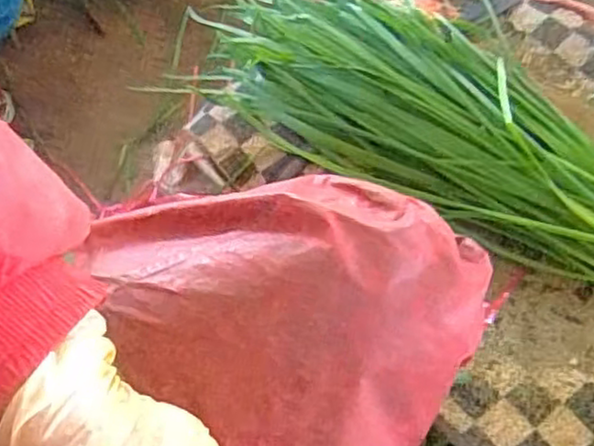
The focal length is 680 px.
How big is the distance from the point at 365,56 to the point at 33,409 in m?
0.433

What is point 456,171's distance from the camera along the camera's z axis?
21.50 inches

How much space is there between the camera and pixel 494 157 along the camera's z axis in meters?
0.539

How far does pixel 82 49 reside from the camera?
103.2 centimetres

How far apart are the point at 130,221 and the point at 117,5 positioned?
0.781 meters

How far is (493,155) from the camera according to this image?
540 mm

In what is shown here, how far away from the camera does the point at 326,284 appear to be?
336 mm

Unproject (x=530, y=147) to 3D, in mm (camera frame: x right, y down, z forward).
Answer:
(185, -60, 535)

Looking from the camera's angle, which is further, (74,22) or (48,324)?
(74,22)

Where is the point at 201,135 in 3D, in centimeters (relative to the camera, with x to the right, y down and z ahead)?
(-8.4, -7.7, 59.9)

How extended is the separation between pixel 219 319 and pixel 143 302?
4.3 cm

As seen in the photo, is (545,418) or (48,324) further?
(545,418)

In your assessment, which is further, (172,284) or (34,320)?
(172,284)

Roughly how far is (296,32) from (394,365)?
1.218ft

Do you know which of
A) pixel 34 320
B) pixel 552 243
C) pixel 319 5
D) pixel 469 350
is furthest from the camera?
pixel 319 5

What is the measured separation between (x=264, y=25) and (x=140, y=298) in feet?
1.201

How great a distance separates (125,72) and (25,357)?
2.624ft

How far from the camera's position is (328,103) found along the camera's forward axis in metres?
0.583

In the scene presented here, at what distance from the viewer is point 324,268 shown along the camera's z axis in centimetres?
33.7

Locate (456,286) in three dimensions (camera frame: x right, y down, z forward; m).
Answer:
(0.083, 0.033, 0.352)

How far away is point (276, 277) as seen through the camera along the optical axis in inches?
13.40

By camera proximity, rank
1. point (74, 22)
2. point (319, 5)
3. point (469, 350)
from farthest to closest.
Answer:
point (74, 22) > point (319, 5) > point (469, 350)

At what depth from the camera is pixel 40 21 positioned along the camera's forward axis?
1054 mm
